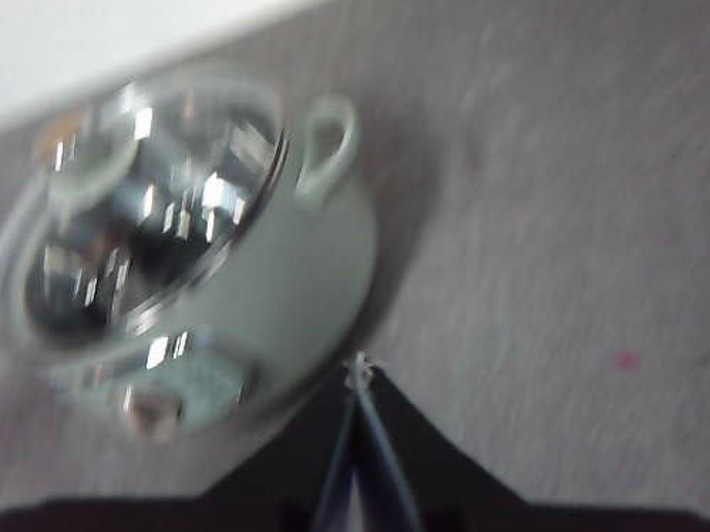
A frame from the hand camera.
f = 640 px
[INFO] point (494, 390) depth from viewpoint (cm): 37.2
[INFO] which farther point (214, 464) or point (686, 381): point (214, 464)
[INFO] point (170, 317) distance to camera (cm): 34.3
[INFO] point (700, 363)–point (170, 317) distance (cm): 27.5
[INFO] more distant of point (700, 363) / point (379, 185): point (379, 185)
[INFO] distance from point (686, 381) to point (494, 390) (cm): 10.0
